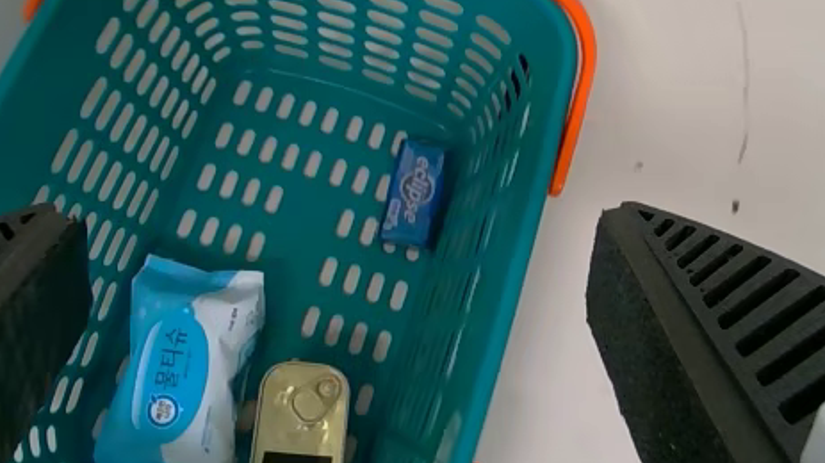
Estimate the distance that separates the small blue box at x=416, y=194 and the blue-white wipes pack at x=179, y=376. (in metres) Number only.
0.198
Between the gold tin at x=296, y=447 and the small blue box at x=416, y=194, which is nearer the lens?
gold tin
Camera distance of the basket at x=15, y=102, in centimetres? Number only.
32.3
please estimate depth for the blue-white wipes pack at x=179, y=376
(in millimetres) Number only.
426
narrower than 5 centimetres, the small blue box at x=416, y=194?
yes
